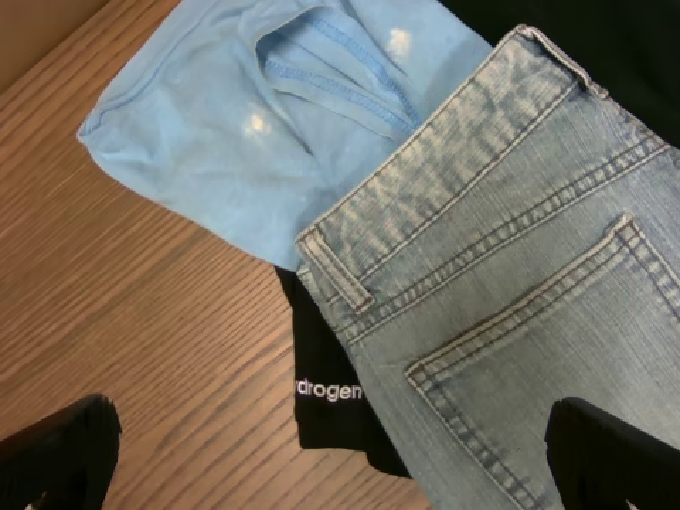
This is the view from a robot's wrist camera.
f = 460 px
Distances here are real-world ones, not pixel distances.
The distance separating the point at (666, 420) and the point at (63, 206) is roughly 36.6 centimeters.
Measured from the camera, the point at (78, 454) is 8.0 centimeters away.
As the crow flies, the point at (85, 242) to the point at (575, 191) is 29.1 centimeters.
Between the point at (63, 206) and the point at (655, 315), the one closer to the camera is the point at (655, 315).
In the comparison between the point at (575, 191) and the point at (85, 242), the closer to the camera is the point at (575, 191).
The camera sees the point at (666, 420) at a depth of 22.0 centimeters.
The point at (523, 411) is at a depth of 22.9 centimeters.
